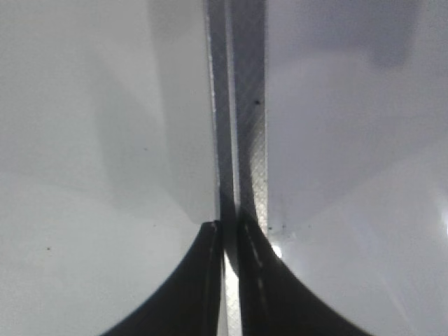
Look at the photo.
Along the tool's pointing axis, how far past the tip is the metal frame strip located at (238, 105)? 0.013 meters from the fingertips.
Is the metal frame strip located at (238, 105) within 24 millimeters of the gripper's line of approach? No
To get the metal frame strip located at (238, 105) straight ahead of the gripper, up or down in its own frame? It's up in the gripper's frame.
